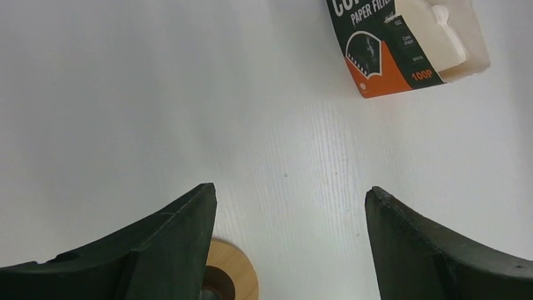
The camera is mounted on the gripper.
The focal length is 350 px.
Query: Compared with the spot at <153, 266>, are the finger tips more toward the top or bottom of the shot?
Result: top
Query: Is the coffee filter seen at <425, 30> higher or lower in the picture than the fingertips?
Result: higher
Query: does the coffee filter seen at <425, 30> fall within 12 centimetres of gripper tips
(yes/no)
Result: no
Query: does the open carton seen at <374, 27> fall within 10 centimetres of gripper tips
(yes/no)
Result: no
